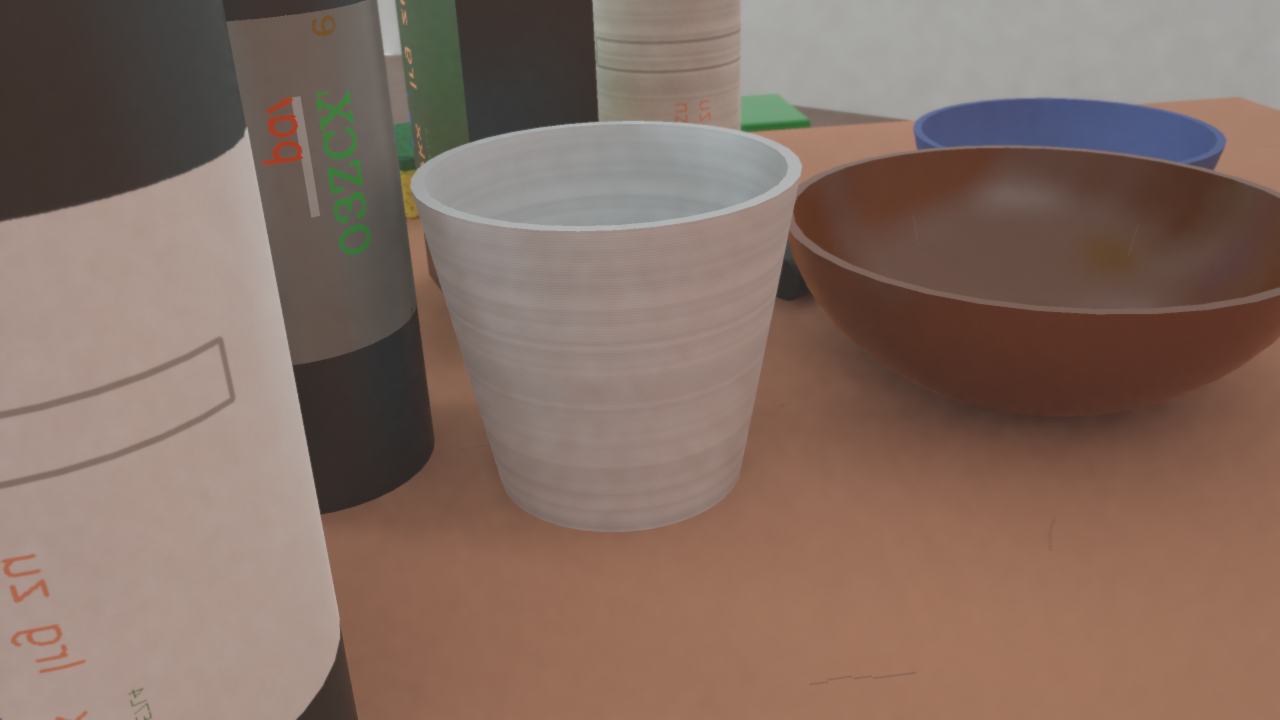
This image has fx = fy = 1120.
### In this picture, how far from the camera is the bowl at (1043, 257)?
14.3 in.

### I'm trying to figure out if the spot at (1084, 94) or the cup at (612, 313) is closer to the camera. Which?
The cup at (612, 313).

### Distance from camera to the spot at (1224, 466) minus distance to the spot at (1065, 604): what is it?
1.8 in.

### Compute the depth of the spot at (32, 62) in camera coordinates.
4.1 in.

### How far away from the viewer does the spot at (563, 32) sit?
12.3 in.

### Find the distance between the spot at (27, 255) and the camera.
4.2 in.

